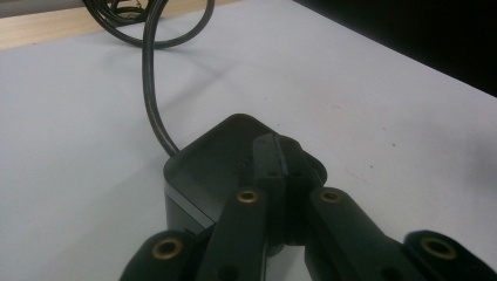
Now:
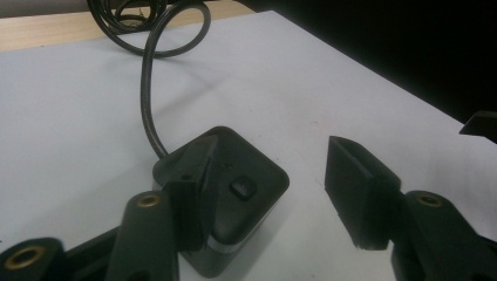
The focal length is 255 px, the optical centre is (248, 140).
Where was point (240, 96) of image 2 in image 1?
[253, 83]
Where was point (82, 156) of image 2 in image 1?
[84, 159]
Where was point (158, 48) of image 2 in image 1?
[158, 39]
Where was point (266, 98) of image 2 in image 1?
[281, 84]
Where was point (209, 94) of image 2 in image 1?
[218, 83]
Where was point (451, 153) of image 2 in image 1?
[491, 131]
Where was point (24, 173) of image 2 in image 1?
[19, 183]
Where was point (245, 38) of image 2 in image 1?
[251, 22]
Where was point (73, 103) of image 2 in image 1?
[71, 102]
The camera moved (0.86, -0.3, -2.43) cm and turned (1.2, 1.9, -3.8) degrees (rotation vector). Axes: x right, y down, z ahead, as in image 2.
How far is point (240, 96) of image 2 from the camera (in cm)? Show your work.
Match in image 1: (253, 83)
Lens distortion: small
With the camera's turn undone = (253, 83) rotated by (-1.2, -1.9, 3.8) degrees = (248, 89)
Disparity in x = 248 - 240 = 8 px, too small to triangulate
Depth: about 28.5 cm
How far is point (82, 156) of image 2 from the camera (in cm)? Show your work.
Match in image 1: (84, 159)
Lens distortion: small
With the camera's turn undone = (84, 159) rotated by (-1.2, -1.9, 3.8) degrees = (70, 153)
Disparity in x = 70 - 82 = -12 px
Pixels from centre = 70 - 248 = -178 px
Depth = (focal length * move right - pixels from centre * move ahead) / disparity = (255 * 0.86 - (-178) * (-2.43)) / (-12) = (219.3 - 432.54) / (-12) = -213.24 / (-12) = 17.8 cm
